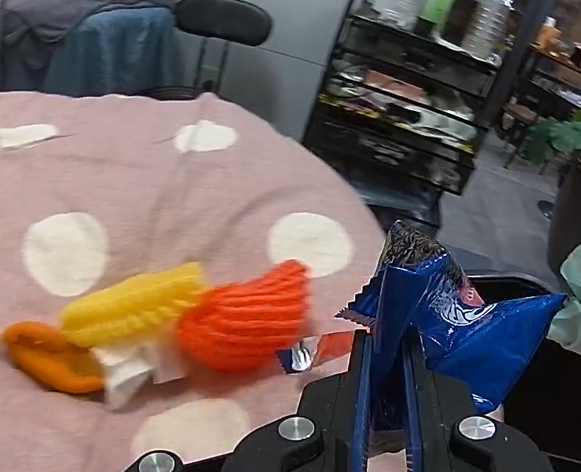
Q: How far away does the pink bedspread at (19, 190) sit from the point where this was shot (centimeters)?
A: Maybe 33.5 cm.
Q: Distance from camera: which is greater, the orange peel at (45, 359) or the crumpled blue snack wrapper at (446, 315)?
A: The orange peel is further away.
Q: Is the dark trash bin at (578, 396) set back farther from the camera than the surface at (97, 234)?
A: yep
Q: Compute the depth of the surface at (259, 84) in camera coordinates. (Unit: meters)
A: I'd say 1.441 m.
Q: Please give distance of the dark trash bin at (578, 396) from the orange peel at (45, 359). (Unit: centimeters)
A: ~52.2 cm
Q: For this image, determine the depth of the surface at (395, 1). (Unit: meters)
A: That's 0.931 m.
